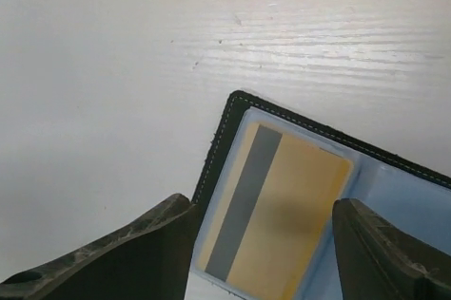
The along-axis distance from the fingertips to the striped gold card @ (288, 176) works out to 4.3 centimetres.
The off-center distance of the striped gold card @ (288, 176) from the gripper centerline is 1.2 centimetres to the right.
